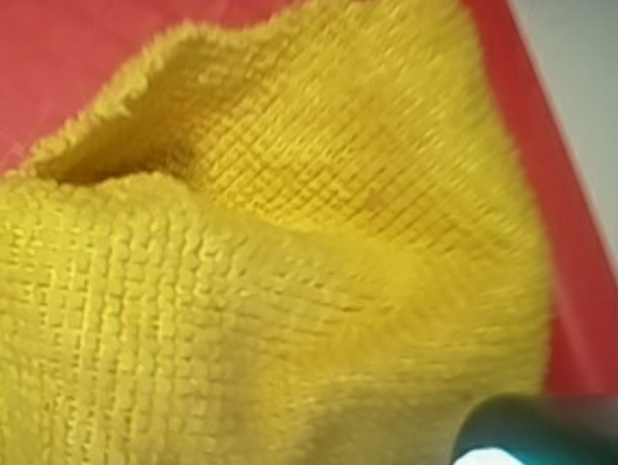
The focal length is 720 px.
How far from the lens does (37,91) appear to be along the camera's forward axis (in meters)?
0.12

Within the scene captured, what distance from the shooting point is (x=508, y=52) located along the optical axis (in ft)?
0.40

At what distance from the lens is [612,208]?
13.9 cm

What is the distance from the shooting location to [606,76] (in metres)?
0.14

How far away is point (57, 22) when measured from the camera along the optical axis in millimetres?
118

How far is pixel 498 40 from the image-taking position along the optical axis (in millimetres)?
121

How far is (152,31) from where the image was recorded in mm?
123
